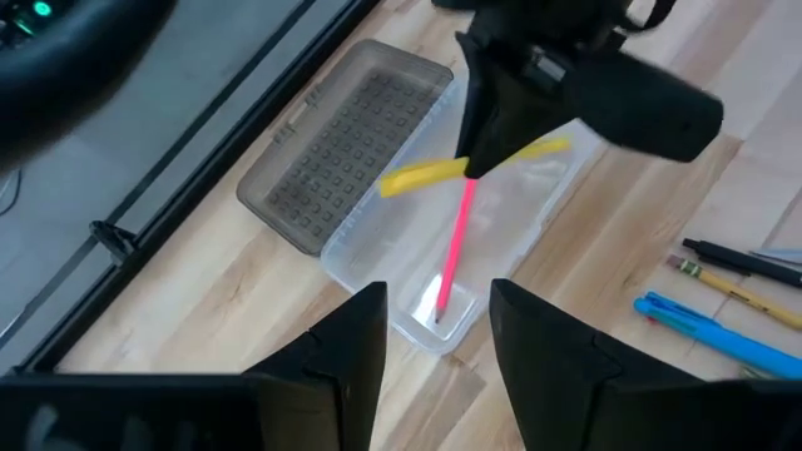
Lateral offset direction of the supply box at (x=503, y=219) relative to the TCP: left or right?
The answer is right.

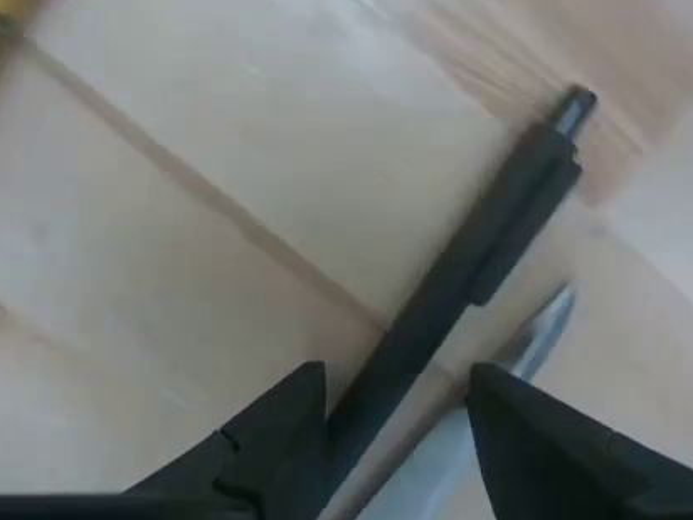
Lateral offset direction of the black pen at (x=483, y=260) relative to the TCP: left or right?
The answer is right.

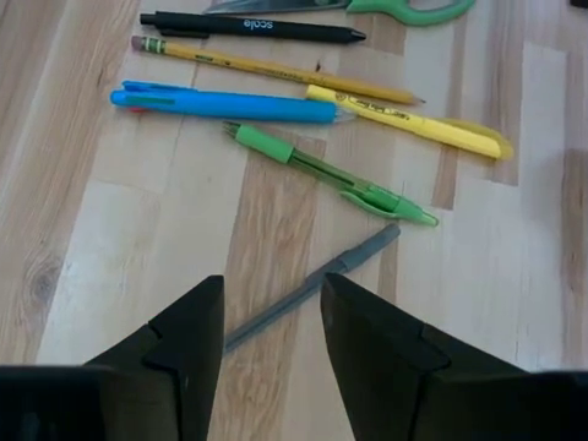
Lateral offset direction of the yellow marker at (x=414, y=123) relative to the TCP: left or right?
The answer is right.

